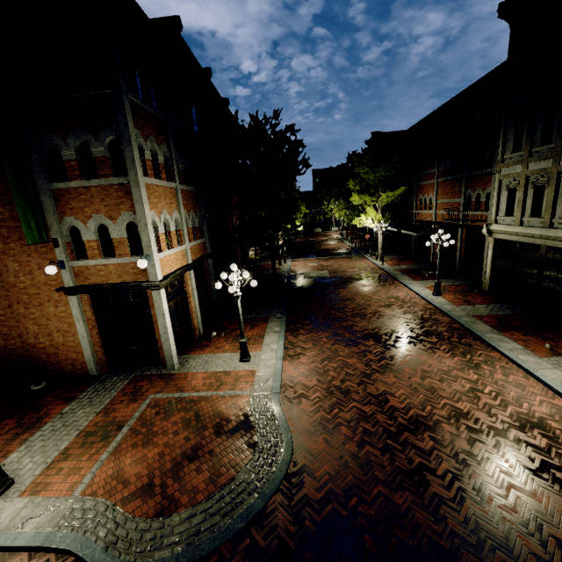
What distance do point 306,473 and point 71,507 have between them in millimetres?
4725

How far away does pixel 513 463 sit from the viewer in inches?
233

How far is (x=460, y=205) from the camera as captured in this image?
19922 mm

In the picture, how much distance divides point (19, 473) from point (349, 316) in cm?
1253

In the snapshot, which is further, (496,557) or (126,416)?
(126,416)

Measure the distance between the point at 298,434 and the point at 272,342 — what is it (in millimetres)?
4988

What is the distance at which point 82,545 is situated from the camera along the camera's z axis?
16.1ft

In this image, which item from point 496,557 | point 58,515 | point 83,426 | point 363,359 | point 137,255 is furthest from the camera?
point 363,359

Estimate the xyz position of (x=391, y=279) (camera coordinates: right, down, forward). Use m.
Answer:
(7.94, -0.09, 20.25)

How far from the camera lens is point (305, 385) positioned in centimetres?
905

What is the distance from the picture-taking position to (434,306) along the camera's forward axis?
47.8 feet

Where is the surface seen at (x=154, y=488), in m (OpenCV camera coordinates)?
(-2.68, 4.38, 5.93)

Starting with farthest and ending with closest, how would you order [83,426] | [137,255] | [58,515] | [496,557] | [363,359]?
[363,359]
[137,255]
[83,426]
[58,515]
[496,557]

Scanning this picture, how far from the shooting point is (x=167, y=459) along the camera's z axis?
654 centimetres

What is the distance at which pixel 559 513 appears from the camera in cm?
494

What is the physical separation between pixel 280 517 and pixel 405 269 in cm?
2060

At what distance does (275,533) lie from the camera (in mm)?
4977

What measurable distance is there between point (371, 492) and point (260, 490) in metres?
2.21

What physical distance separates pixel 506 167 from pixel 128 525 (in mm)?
19531

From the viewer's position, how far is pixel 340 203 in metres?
44.7

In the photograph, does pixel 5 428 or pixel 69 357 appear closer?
pixel 5 428

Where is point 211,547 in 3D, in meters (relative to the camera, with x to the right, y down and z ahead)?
(-1.19, 4.55, 4.80)

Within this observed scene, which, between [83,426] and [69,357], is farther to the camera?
[69,357]
